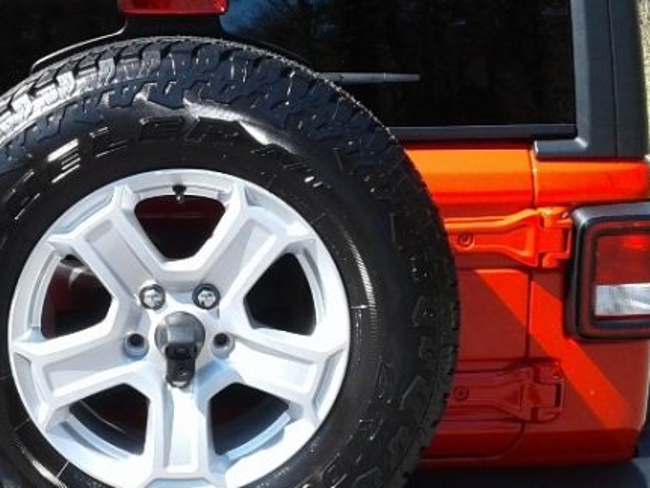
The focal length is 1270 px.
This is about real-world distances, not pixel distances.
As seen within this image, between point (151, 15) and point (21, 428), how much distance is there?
800 mm

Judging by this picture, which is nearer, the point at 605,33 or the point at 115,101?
the point at 115,101

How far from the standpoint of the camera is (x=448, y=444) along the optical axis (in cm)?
261

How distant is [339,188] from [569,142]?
2.05 feet

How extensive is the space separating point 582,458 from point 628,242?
18.5 inches

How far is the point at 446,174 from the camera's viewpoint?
2457 millimetres

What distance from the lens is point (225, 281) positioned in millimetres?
2173

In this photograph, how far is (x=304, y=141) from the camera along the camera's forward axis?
210 cm

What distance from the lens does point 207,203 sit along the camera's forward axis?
2368 mm

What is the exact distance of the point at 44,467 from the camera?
2.14m

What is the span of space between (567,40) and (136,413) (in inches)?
43.6

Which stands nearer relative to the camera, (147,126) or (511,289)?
(147,126)

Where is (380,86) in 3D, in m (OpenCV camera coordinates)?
(0.11, -0.31, 2.49)

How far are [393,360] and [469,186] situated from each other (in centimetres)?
45

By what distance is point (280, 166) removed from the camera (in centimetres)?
210

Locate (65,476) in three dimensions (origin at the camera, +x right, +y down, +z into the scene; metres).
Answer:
(-0.44, 0.40, 2.15)

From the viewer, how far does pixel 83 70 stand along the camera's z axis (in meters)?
2.07

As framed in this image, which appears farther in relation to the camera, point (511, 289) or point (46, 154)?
point (511, 289)

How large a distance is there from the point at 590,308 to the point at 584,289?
0.15ft

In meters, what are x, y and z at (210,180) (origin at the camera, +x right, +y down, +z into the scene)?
(-0.19, -0.11, 2.11)

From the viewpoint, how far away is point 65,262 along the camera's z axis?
2.27 m
